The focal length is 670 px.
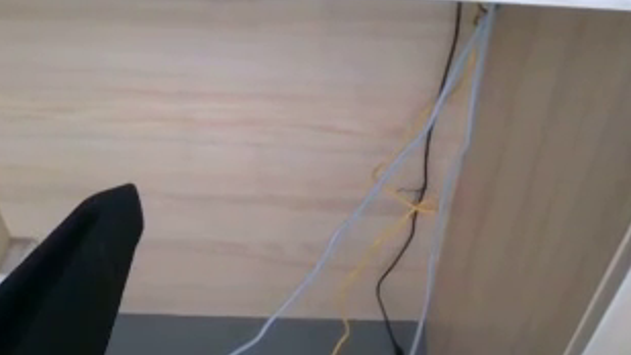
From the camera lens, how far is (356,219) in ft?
3.63

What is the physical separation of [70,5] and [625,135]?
69.6 centimetres

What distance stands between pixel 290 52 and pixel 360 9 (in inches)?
4.28

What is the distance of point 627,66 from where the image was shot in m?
0.48

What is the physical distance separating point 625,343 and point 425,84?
50.0 centimetres

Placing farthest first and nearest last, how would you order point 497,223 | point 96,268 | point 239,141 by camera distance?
point 239,141 → point 497,223 → point 96,268

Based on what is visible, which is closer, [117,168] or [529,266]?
[529,266]

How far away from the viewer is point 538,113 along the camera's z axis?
0.67 m

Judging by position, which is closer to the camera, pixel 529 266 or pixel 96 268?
pixel 96 268

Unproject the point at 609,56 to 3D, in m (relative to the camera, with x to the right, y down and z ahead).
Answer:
(0.222, -0.091, 0.513)

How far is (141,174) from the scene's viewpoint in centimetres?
108.2

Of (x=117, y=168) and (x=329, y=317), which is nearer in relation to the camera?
(x=117, y=168)

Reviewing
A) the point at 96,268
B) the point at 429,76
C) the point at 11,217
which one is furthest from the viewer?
the point at 11,217

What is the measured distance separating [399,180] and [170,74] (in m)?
0.36

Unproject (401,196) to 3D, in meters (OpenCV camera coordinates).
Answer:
(0.137, 0.031, 1.067)

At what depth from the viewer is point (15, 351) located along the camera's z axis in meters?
0.09

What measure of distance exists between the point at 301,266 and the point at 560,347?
26.29 inches

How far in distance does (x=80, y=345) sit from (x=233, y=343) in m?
1.19

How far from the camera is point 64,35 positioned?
92.5 centimetres

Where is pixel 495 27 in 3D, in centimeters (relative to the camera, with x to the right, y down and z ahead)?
(22.0, -18.1, 83.8)

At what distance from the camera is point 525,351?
2.172ft

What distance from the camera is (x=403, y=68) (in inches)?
36.32

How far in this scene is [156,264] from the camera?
3.994ft
